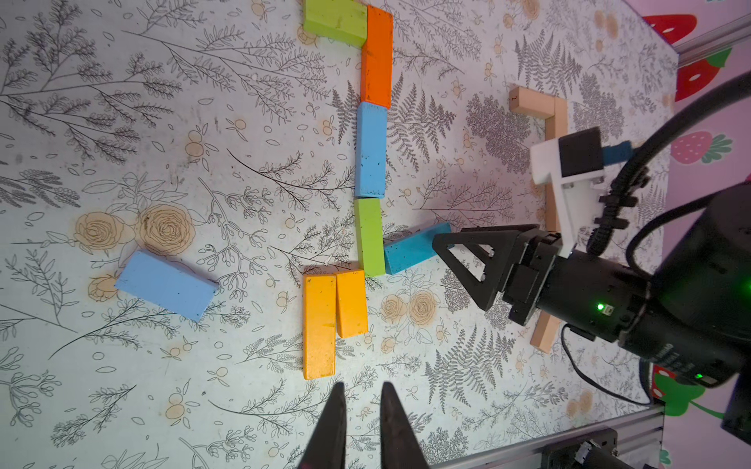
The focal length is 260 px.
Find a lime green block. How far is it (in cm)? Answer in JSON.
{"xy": [335, 18], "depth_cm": 24.4}
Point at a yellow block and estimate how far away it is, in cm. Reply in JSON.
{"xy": [319, 285], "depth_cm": 24.3}
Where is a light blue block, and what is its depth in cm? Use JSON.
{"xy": [408, 251], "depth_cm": 28.0}
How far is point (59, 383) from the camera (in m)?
0.184
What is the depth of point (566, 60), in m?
0.403
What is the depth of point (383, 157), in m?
0.267
